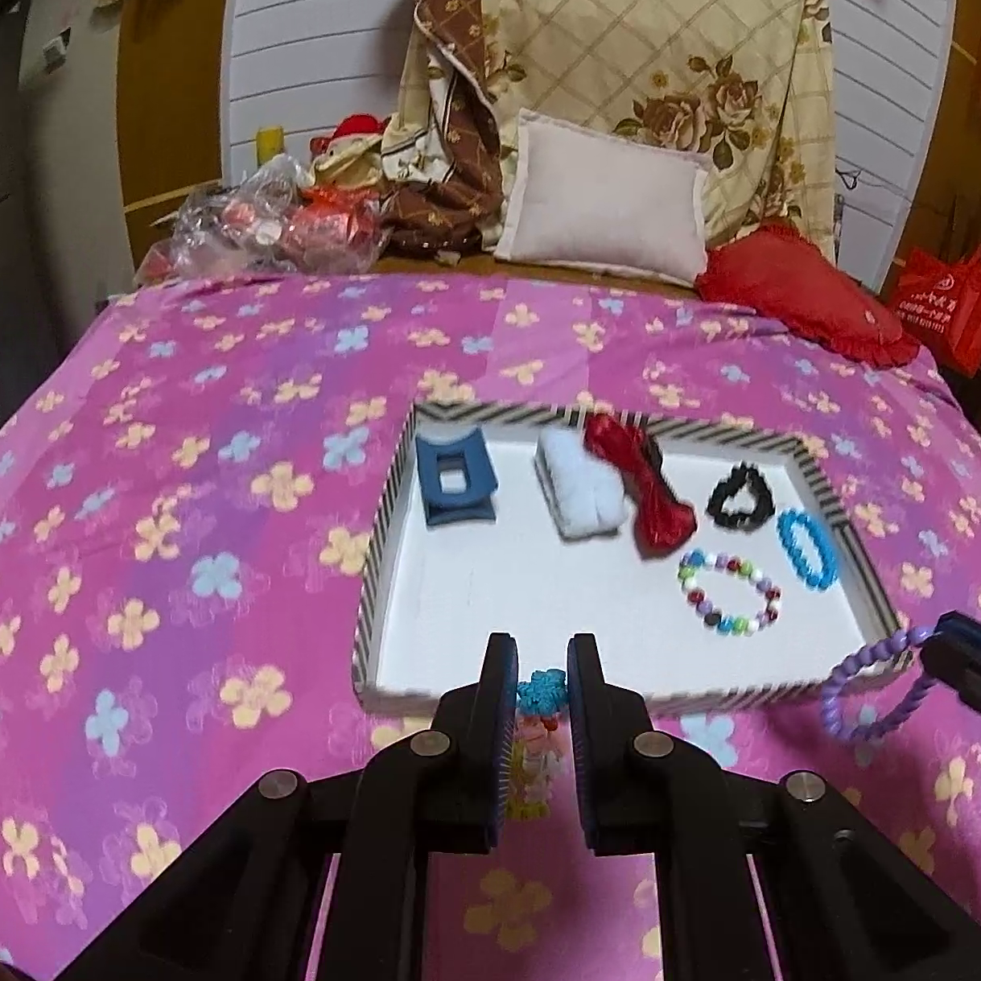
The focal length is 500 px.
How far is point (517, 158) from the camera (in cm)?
79.6
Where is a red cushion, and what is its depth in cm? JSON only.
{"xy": [801, 291], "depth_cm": 69.5}
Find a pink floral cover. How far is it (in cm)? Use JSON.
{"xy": [182, 545], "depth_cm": 28.0}
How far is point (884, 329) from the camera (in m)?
0.657
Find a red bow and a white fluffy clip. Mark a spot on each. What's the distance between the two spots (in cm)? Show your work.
Red bow: at (641, 488), depth ≈ 33.5 cm
White fluffy clip: at (581, 492), depth ≈ 31.0 cm
Gap in the image plane ≈ 4.4 cm
Depth gap = 33.5 − 31.0 = 2.5 cm
Straight-line distance = √(gap in the image plane² + depth gap²) = √(4.4² + 2.5²) = 5.1 cm
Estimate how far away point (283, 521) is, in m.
0.307
